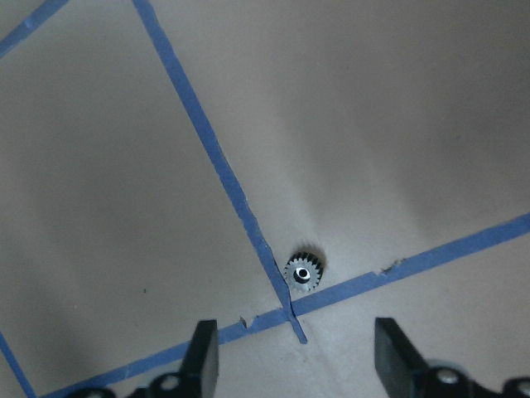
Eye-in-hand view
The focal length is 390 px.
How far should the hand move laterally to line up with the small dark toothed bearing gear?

Right: 10 mm

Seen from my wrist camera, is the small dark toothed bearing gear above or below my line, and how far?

Up: 4 mm

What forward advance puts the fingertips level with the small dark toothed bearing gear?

75 mm

